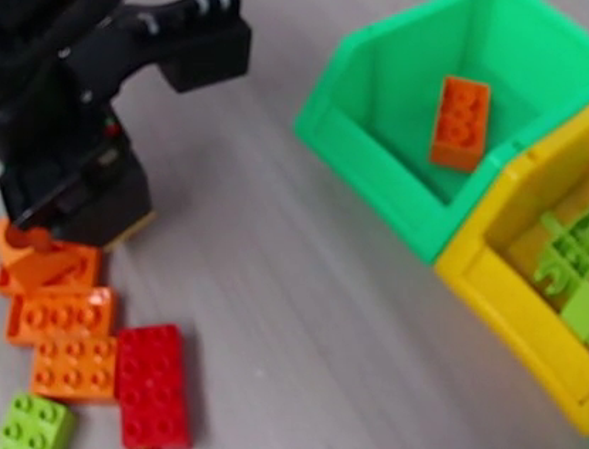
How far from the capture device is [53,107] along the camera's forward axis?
247 millimetres

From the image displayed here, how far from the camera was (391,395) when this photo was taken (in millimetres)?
294

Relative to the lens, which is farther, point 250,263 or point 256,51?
point 256,51

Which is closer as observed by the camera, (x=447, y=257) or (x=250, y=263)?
(x=447, y=257)

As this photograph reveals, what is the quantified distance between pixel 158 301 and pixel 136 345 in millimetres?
41

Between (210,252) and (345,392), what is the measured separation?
11.3 cm

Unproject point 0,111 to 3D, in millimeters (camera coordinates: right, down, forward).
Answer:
(-125, -48, 226)

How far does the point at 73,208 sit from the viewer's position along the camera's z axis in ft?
0.867

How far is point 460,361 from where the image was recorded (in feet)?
0.994

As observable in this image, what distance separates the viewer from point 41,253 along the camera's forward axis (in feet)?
0.996

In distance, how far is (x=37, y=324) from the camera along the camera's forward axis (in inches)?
12.13

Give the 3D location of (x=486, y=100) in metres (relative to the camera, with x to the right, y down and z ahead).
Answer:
(0.126, -0.082, 0.373)

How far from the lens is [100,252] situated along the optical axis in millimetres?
333

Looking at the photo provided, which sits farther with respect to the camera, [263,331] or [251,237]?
[251,237]

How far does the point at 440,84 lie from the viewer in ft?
1.348

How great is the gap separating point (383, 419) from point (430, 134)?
0.192 metres

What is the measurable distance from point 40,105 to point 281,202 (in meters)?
0.165

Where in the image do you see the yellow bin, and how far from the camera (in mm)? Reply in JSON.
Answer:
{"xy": [532, 297], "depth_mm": 267}
